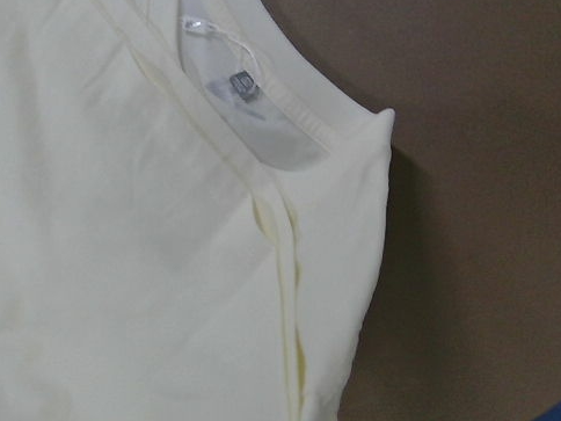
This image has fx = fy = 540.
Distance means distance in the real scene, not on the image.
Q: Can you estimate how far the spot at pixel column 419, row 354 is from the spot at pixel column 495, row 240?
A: 6.9 centimeters
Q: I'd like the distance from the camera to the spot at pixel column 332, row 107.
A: 28.0 centimeters
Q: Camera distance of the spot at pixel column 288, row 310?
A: 28.5 centimeters
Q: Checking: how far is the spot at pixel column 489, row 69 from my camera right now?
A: 25.8 centimeters
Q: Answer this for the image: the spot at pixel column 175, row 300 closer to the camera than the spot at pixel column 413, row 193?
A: no
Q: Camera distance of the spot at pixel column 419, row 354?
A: 27.9 centimeters
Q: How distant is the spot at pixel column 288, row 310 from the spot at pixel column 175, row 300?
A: 7.2 centimeters
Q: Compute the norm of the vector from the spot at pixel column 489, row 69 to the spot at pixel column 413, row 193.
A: 6.9 centimeters
